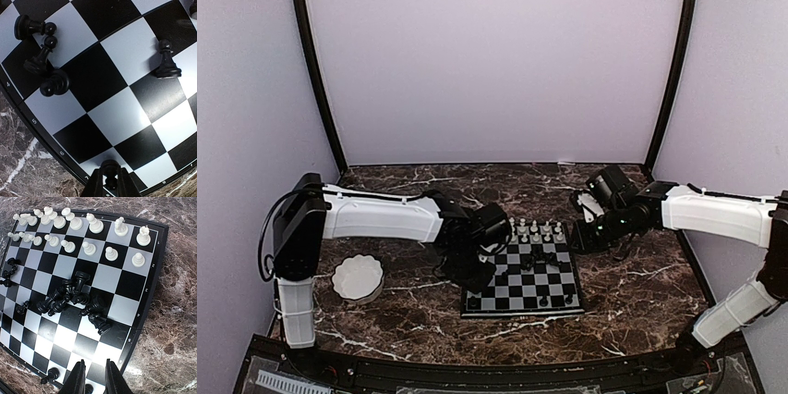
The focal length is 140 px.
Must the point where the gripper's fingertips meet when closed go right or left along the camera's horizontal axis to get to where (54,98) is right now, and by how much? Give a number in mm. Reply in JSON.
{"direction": "left", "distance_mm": 37}

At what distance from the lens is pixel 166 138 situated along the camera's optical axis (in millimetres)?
94

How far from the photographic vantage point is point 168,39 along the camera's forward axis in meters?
0.07

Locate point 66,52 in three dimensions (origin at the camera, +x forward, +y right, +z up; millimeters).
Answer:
(80, -19, 27)

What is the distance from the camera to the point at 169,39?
76 millimetres

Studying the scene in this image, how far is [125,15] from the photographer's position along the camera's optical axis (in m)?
0.07

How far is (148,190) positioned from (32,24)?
16.2cm

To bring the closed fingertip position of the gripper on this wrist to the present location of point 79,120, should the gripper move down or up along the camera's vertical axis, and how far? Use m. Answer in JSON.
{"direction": "up", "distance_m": 0.040}

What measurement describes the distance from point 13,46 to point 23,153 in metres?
0.10

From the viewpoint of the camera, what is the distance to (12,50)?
3.17 inches

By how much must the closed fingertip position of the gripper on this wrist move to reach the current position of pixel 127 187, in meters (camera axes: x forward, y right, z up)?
(-0.027, 0.007, 0.006)

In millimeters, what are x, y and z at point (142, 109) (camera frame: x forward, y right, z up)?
(88, 28, -7)

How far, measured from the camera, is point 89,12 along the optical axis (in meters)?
0.07

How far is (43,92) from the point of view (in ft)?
0.21

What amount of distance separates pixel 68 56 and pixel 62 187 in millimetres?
137

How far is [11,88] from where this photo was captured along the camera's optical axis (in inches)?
3.45

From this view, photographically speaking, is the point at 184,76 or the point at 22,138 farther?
the point at 22,138

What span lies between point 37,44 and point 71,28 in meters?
0.02

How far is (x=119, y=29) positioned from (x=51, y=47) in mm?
41

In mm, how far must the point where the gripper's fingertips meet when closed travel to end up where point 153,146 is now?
38

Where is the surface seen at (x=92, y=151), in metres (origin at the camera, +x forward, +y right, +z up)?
(0.098, -0.005, -0.038)

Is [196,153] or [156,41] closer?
[156,41]

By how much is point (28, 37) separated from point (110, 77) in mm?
60

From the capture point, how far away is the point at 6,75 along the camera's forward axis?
0.280 feet
